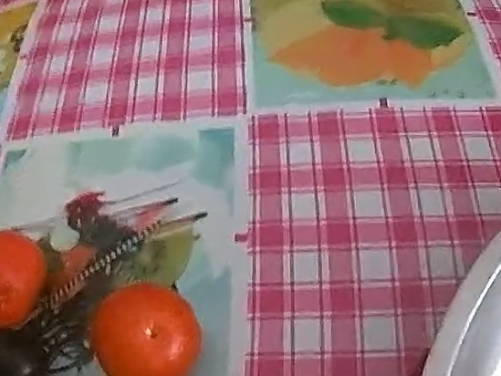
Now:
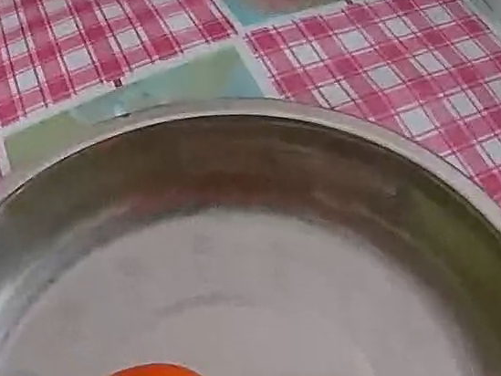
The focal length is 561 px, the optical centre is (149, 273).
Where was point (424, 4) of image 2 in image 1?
out of view
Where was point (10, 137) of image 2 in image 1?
out of view
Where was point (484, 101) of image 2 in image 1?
out of view
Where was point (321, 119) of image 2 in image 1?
out of view
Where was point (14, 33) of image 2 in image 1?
out of view
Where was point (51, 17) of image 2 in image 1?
out of view
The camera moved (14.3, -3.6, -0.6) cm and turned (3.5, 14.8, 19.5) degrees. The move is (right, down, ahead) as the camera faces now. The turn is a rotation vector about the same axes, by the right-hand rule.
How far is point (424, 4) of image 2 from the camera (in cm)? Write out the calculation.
Same point in image 1: out of view, so can't triangulate
Estimated depth ≈ 23.3 cm
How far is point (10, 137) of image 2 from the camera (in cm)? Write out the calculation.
Same point in image 1: out of view, so can't triangulate
Estimated depth ≈ 24.2 cm
